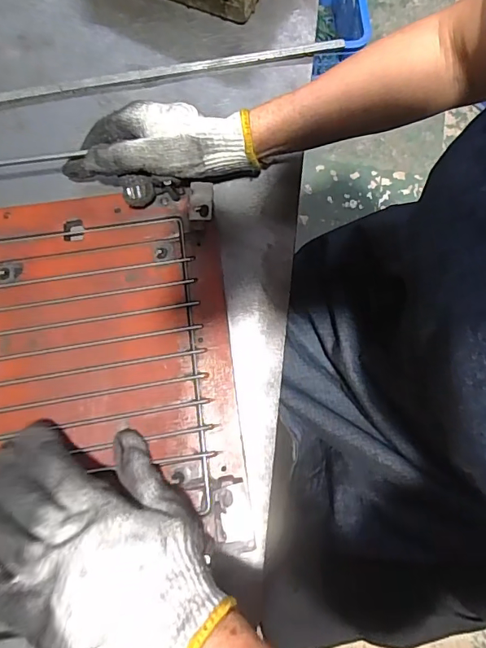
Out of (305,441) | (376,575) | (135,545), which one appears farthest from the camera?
(305,441)

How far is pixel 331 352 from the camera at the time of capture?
51.1cm

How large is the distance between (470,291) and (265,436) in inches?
8.78

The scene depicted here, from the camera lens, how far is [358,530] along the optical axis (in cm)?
50.7

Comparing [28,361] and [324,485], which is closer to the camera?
[28,361]

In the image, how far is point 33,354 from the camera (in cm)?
41.0

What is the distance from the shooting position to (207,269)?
411 mm

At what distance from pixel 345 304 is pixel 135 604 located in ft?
1.01

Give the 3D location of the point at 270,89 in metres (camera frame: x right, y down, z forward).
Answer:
(0.028, -0.242, 0.434)

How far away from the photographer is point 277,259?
1.392 feet

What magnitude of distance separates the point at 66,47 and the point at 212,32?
0.15m

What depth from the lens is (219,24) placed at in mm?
446

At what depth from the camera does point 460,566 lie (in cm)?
44.2

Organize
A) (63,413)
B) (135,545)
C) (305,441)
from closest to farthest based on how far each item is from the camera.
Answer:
1. (135,545)
2. (63,413)
3. (305,441)

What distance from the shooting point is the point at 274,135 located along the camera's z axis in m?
0.37

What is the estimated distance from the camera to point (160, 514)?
1.139ft

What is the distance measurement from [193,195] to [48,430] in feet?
0.69

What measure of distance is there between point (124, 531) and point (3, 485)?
99 millimetres

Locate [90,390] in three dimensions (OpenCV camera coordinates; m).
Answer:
(-0.118, 0.047, 0.404)

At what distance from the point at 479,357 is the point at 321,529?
0.39 m

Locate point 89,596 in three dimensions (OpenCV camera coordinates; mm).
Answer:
(-85, 153, 317)

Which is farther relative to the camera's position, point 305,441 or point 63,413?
point 305,441

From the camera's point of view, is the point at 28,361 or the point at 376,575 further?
the point at 376,575
